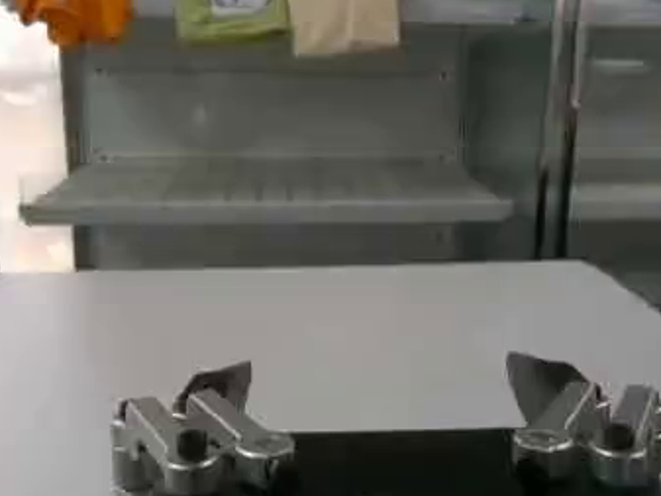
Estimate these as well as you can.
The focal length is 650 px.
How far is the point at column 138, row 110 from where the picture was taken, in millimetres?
1532 millimetres.
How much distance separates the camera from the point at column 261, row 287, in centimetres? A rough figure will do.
63 centimetres.
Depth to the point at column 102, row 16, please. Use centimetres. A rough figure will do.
109 centimetres.
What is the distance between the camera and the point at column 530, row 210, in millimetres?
1179 millimetres.
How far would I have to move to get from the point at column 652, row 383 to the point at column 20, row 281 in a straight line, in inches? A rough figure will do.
22 inches.
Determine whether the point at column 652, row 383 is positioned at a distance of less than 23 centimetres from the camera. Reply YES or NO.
NO.
